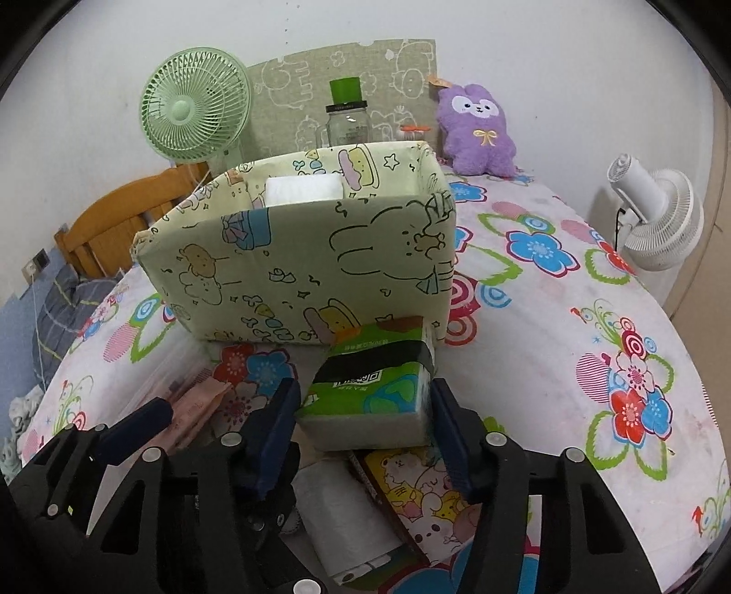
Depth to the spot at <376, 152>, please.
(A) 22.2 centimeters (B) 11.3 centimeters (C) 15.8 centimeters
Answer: (A)
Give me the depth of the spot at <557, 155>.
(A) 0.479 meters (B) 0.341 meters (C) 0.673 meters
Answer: (A)
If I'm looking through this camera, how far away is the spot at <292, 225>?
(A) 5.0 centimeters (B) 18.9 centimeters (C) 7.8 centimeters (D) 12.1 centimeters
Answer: (D)
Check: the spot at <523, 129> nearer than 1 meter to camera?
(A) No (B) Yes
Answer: (B)
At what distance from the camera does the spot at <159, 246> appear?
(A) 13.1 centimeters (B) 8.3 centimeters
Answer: (A)
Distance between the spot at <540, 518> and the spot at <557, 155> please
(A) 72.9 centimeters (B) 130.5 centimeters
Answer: (A)
